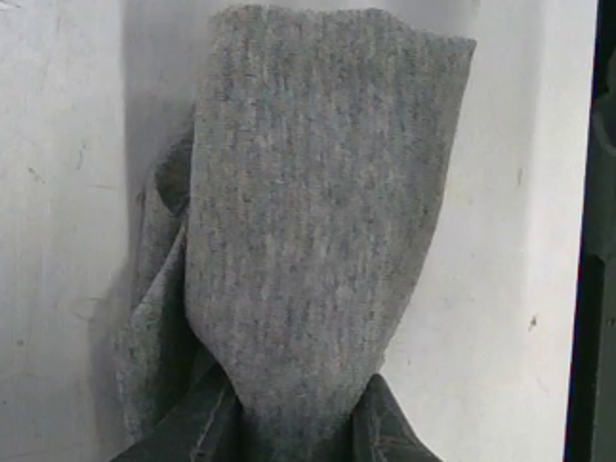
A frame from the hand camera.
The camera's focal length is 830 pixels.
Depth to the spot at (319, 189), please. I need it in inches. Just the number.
4.7
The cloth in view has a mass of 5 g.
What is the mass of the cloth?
5 g
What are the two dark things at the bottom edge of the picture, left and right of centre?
Your gripper's fingers
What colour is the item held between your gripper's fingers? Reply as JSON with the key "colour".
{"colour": "grey"}
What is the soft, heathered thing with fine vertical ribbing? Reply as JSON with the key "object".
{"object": "piece of fabric"}
